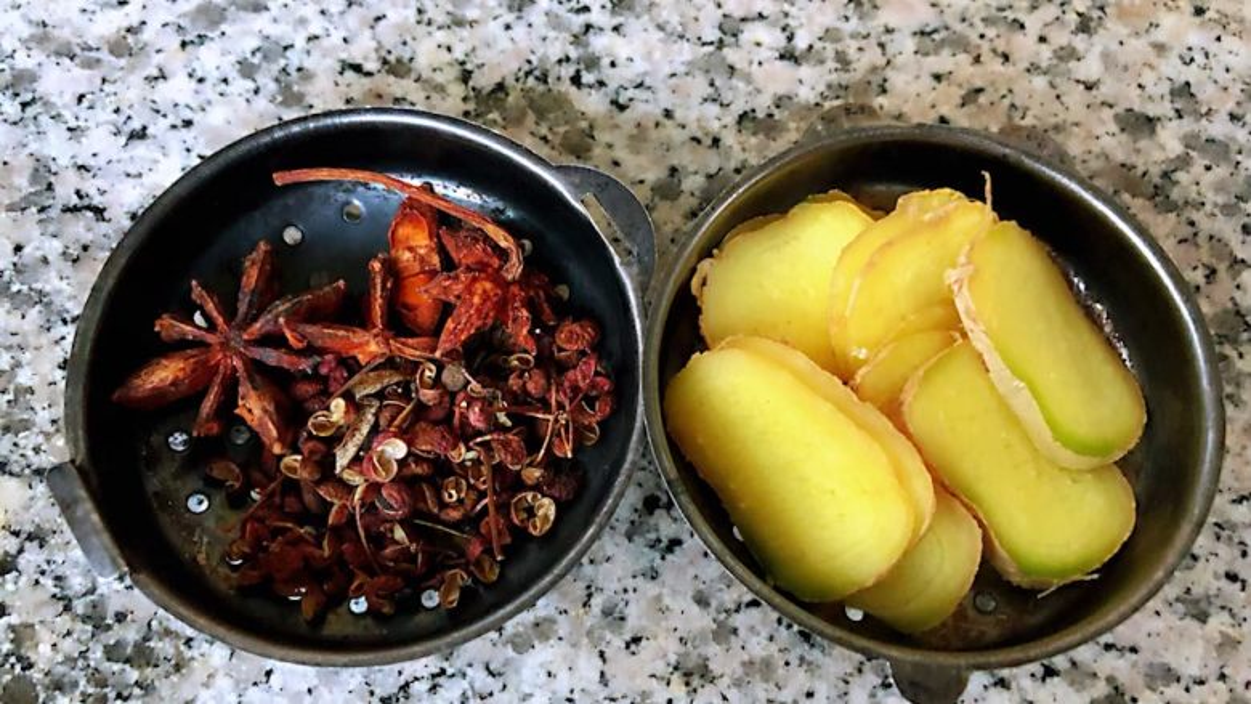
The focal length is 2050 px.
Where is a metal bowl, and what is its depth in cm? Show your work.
Position in the image: (332, 244)
Endpoints: (82, 542), (597, 172)
Span in pixels = √((597 - 82)² + (542 - 172)²) = 634 px
Physical span ≈ 8.6 cm
Distance = focal length · physical span / span in pixels = 2050 · 8.6 / 634 = 27.8 cm
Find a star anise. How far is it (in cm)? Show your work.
Position in the image: (231, 353)
Endpoints: (137, 408), (340, 281)
Span in pixels = √((340 - 137)² + (408 - 281)²) = 239 px
Physical span ≈ 3.2 cm
Distance = focal length · physical span / span in pixels = 2050 · 3.2 / 239 = 27.4 cm
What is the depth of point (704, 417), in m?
0.26
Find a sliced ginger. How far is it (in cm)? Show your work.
Position in the image: (789, 473)
Endpoints: (690, 361), (882, 573)
Span in pixels = √((882 - 690)² + (573 - 361)²) = 286 px
Physical span ≈ 3.6 cm
Distance = focal length · physical span / span in pixels = 2050 · 3.6 / 286 = 25.8 cm
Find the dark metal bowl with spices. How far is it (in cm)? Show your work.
Position in the image: (356, 385)
Endpoints: (82, 544), (650, 226)
Span in pixels = √((650 - 82)² + (544 - 226)²) = 651 px
Physical span ≈ 8.8 cm
Distance = focal length · physical span / span in pixels = 2050 · 8.8 / 651 = 27.7 cm
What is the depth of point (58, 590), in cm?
28.2
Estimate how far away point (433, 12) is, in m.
0.31
